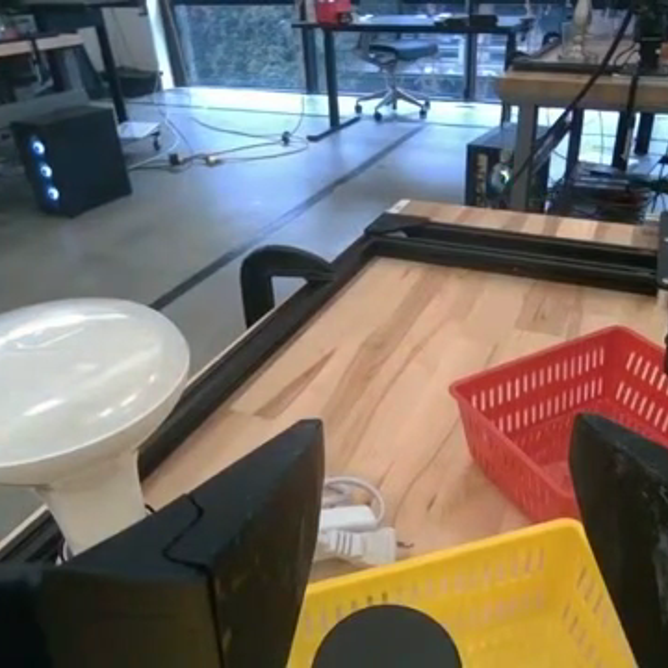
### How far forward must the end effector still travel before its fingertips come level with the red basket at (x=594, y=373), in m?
0.306 meters.

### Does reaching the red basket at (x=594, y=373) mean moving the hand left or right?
Right.

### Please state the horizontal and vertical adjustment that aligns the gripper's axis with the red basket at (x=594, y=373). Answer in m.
Right by 0.131 meters, then down by 0.117 meters.

